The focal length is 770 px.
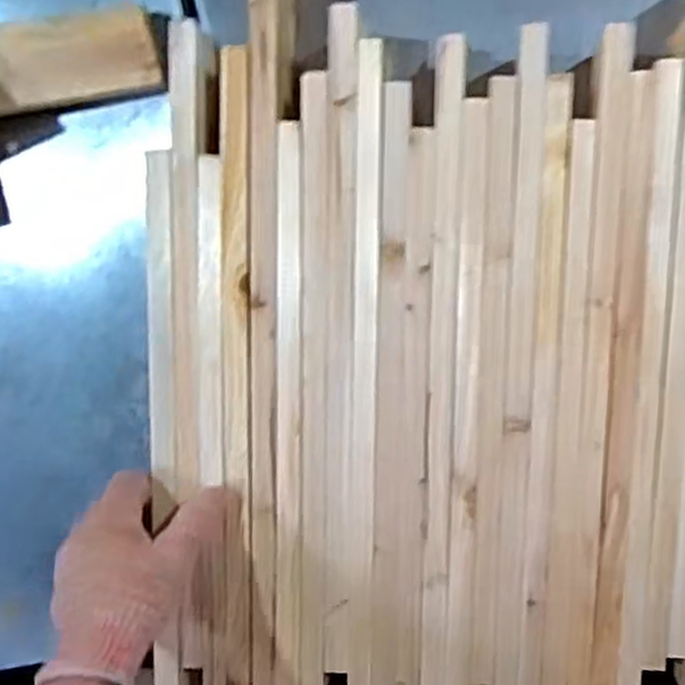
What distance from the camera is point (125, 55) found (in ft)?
2.05

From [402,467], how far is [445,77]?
10.95 inches

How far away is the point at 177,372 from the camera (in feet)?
1.91

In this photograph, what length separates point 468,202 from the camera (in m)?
0.55

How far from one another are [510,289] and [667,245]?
0.11 m

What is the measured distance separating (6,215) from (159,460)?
247 mm

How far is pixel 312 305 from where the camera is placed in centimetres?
56.9

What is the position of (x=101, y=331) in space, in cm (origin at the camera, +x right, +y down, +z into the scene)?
(-19.1, -0.6, 65.7)

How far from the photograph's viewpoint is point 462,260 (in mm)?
552

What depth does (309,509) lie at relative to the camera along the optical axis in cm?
57.2

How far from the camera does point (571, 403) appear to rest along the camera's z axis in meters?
0.54

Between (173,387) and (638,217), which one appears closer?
(638,217)

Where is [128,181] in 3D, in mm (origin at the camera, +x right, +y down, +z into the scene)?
(-164, -124, 648)

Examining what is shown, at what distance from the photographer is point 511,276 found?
0.55 metres

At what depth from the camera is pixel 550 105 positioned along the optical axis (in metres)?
0.53

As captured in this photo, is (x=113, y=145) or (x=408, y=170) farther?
(x=113, y=145)

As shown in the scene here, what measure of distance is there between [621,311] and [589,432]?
0.295 feet

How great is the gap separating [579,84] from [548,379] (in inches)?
9.13

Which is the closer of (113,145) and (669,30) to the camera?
(669,30)

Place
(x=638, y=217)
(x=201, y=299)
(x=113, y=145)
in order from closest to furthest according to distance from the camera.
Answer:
(x=638, y=217)
(x=201, y=299)
(x=113, y=145)

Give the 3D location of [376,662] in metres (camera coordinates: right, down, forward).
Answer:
(0.027, 0.246, 0.569)

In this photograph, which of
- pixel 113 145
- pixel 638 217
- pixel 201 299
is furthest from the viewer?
pixel 113 145

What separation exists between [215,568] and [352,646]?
4.71 inches
